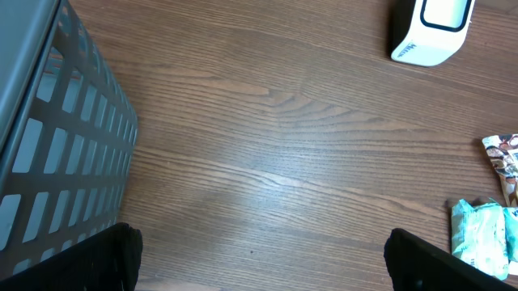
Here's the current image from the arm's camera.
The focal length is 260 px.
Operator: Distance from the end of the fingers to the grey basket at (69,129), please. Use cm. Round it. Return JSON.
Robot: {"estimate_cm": 13}
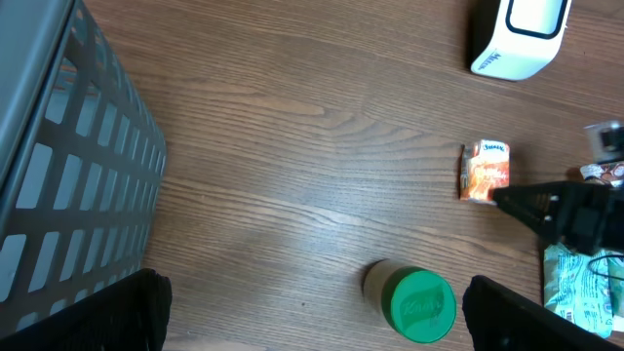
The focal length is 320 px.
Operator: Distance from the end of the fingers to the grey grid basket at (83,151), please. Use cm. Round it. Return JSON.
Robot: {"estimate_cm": 13}
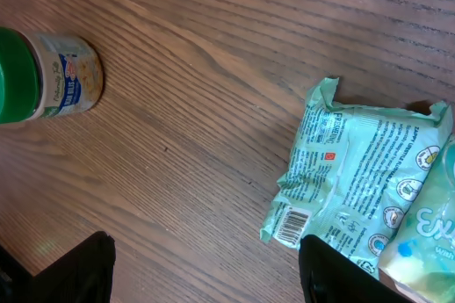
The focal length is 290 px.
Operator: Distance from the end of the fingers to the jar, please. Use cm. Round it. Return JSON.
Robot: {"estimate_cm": 17}
